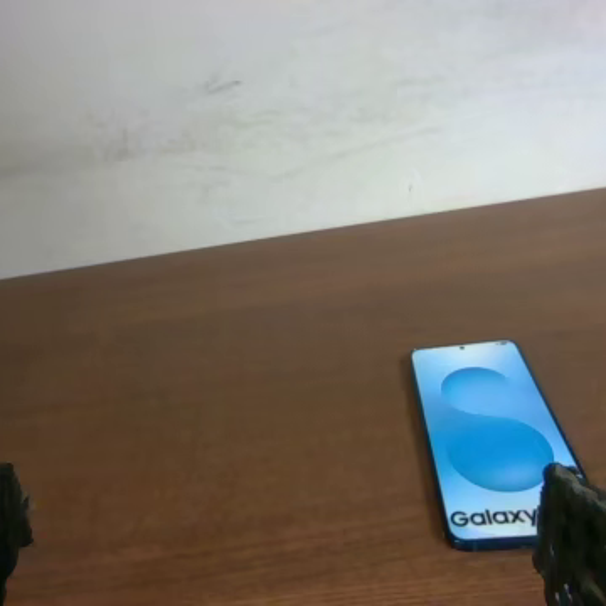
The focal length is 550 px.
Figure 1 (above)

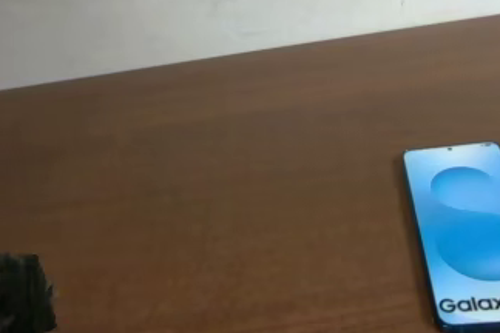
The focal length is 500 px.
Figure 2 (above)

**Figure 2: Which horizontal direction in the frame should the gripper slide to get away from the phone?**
left

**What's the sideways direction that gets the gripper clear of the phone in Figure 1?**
left

